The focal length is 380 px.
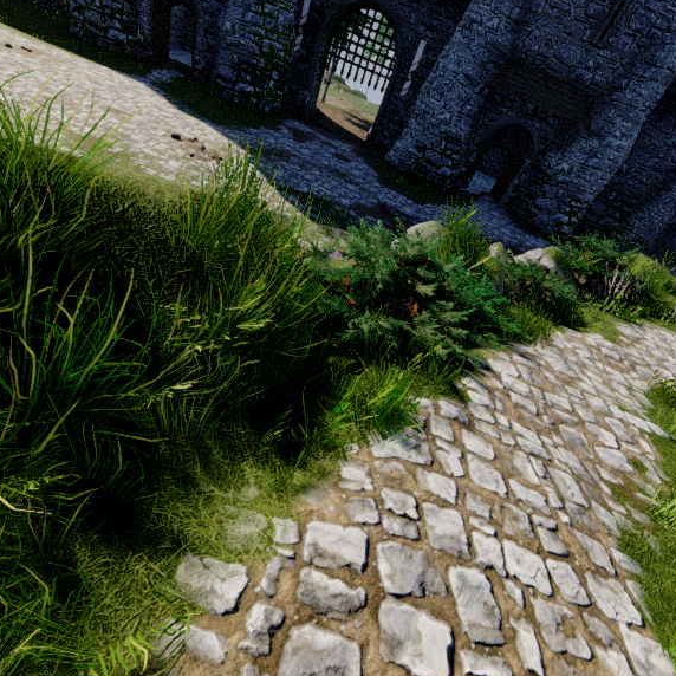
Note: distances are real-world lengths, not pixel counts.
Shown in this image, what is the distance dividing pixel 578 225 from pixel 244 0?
24038 millimetres

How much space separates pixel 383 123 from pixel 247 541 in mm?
28027

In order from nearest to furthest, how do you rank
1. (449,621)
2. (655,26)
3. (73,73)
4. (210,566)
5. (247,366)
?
(210,566) → (449,621) → (247,366) → (73,73) → (655,26)

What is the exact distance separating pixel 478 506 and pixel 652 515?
2.49m

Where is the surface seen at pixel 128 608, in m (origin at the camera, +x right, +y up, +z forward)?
(-0.97, -1.24, 1.67)

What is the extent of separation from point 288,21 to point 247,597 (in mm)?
25862

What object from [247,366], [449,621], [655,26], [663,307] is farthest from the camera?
[655,26]

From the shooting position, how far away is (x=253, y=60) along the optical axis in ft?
68.1

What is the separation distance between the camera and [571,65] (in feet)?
65.5

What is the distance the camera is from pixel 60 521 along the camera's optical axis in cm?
172

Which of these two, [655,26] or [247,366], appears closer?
[247,366]

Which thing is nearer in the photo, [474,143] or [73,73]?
[73,73]

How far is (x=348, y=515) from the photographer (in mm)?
2275

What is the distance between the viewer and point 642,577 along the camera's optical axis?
3.04 metres

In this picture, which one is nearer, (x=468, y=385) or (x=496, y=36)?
(x=468, y=385)

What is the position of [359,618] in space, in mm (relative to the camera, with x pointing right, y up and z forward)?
(105, -1397, 1853)

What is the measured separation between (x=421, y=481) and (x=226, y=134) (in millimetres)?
17491

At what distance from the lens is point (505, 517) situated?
2810 mm

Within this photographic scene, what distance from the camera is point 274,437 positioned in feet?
9.29

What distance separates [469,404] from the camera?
12.6ft

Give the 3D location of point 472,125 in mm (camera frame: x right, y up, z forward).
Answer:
(7473, 11873, 21857)

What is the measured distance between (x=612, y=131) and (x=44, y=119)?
83.6ft

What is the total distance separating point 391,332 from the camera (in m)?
4.12
